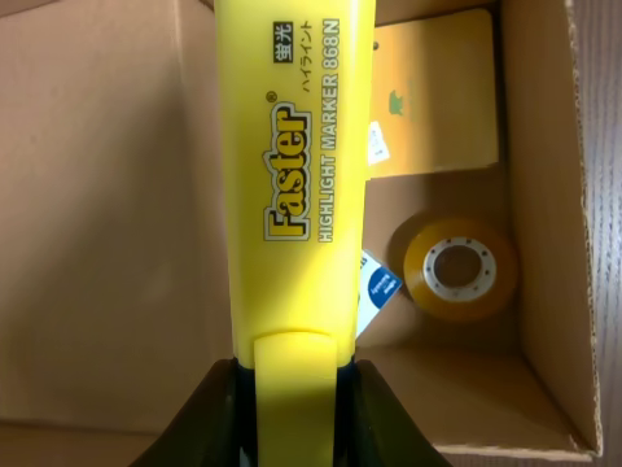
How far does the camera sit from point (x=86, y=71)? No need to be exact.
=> 17 cm
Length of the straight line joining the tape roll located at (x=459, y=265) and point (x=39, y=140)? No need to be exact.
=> 22 cm
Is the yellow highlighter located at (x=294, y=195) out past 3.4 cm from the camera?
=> Yes
